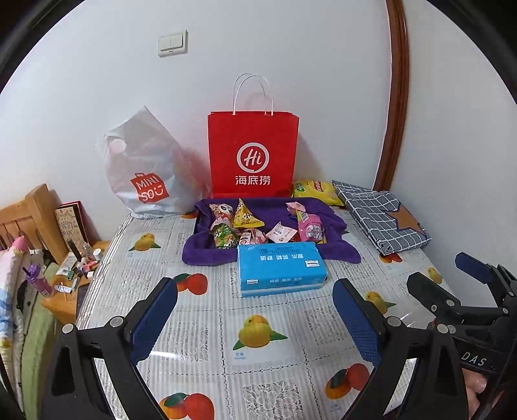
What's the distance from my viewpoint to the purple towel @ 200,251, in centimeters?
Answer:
It's about 38.5 cm away.
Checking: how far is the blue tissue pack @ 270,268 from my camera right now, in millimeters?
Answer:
Roughly 328 mm.
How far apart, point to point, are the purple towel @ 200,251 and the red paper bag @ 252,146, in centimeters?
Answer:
My estimate is 28.8 cm.
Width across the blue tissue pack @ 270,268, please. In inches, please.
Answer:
3.6 in, roughly.
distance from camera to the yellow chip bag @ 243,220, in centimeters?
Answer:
43.9 cm or so.
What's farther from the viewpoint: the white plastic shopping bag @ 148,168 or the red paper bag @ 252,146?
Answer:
Farther: the red paper bag
